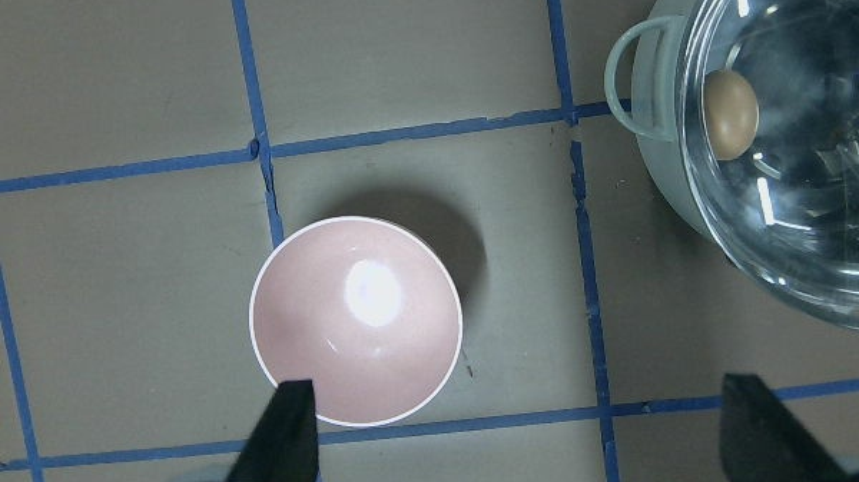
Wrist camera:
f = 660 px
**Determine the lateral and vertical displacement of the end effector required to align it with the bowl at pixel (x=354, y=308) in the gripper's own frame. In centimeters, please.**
left 10.0 cm / down 10.2 cm

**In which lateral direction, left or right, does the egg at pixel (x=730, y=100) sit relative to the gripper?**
right

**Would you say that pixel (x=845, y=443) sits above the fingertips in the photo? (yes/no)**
no

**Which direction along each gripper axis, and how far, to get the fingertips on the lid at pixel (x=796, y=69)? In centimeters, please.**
right 21.6 cm / up 8.4 cm / forward 31.0 cm

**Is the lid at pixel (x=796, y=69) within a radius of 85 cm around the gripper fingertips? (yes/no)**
yes

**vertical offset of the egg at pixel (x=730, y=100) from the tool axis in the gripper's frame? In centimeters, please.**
up 6.3 cm

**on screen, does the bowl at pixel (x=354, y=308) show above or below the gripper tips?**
above

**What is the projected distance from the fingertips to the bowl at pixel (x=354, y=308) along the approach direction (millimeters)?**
351 mm

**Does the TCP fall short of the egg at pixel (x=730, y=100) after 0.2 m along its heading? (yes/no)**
yes

